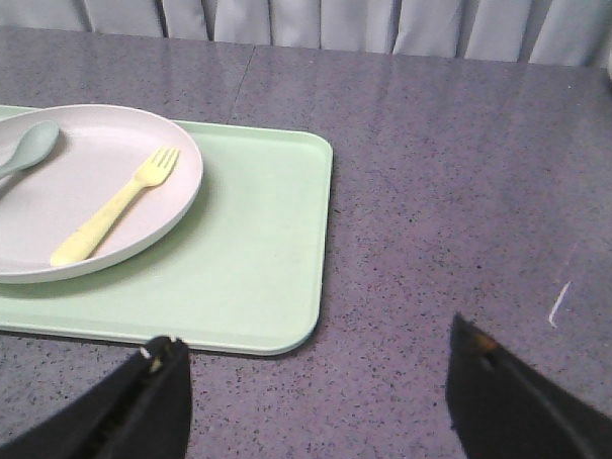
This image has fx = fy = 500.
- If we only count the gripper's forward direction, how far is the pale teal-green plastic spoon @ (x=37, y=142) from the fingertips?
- 0.366 meters
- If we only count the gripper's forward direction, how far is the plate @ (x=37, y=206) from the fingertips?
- 0.298 meters
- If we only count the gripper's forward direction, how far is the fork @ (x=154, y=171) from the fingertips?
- 0.348 meters
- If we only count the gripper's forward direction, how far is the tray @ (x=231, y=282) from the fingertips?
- 0.230 meters
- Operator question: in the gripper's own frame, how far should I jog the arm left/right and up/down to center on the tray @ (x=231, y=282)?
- 0.059 meters to the left, then 0.093 meters down
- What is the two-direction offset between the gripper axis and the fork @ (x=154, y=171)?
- 0.144 meters to the left, then 0.038 meters down
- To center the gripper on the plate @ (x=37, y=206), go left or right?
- Left
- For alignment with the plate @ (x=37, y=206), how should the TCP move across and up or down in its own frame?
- 0.227 meters to the left, then 0.057 meters down
